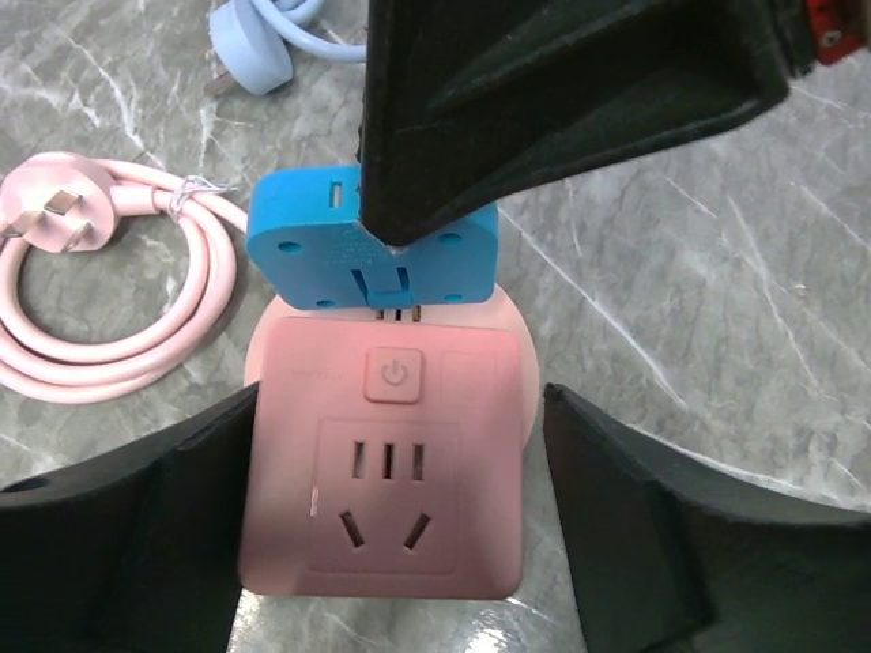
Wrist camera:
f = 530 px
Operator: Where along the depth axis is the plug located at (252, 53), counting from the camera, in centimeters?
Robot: about 21.6 cm
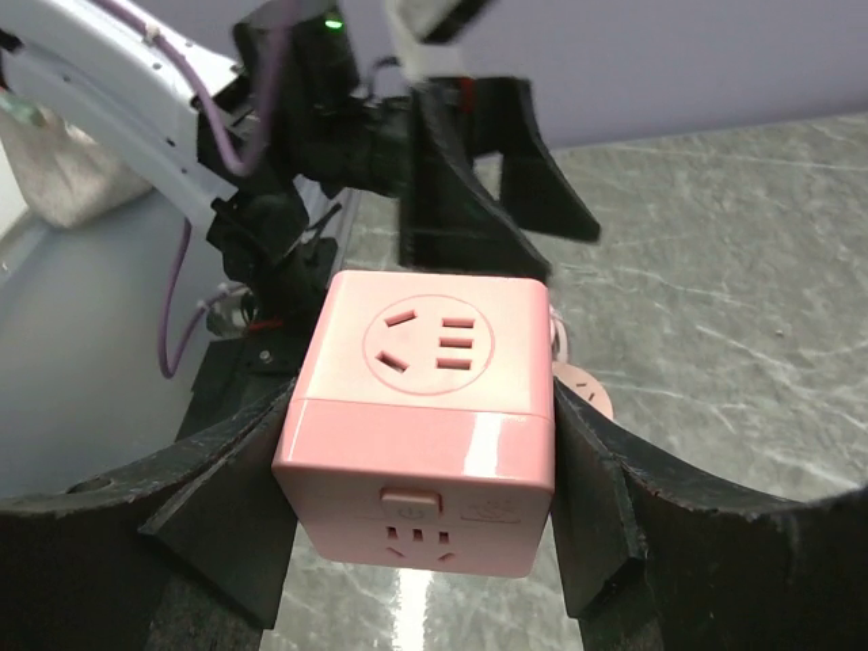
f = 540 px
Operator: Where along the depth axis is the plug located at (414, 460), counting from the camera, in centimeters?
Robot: about 10.6 cm
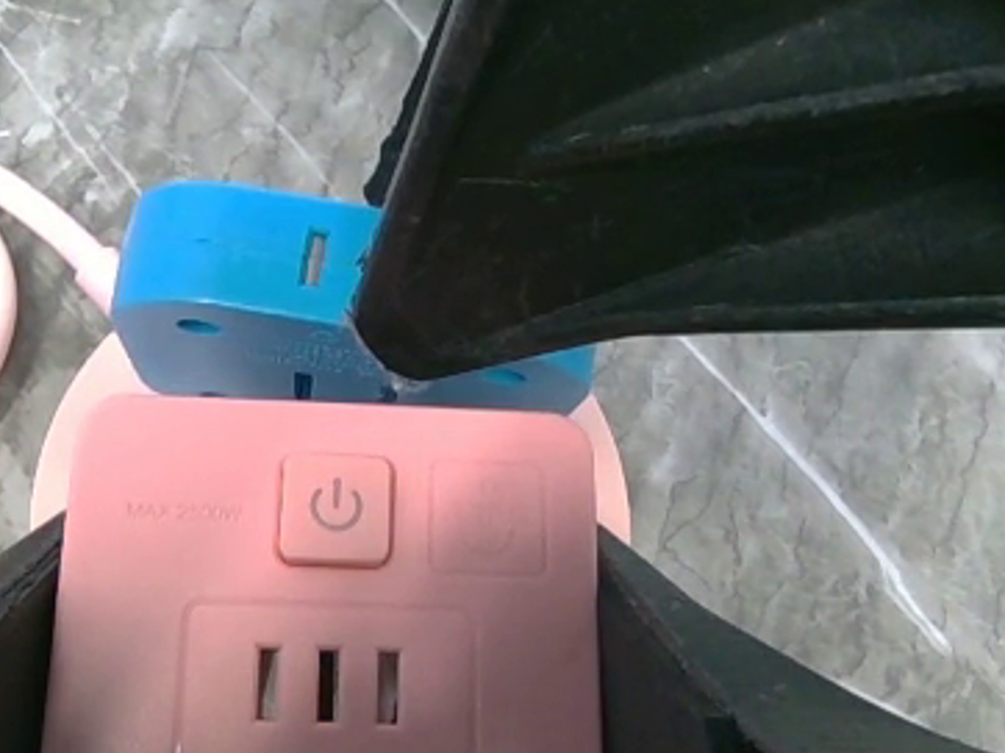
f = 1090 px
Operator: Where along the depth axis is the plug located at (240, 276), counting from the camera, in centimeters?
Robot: about 13.1 cm
